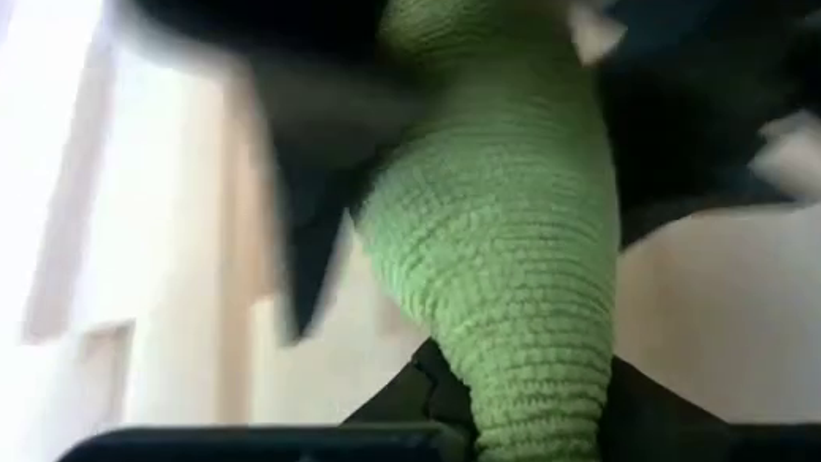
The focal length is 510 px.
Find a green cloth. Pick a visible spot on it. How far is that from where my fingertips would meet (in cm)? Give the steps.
Where the fingertips would meet: at (502, 321), depth ≈ 11.0 cm
Green cloth: at (499, 258), depth ≈ 7.2 cm
Forward = object depth − fingertip depth = 7.2 − 11.0 = -3.8 cm
Right of the fingertips ≈ -0.4 cm
Down from the fingertips ≈ -1.5 cm
Distance = √(forward² + right² + down²) = √((-3.8)² + (-0.4)² + (-1.5)²) = 4.1 cm
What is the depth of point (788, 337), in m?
0.127
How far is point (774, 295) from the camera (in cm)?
13.1
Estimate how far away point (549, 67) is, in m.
0.082
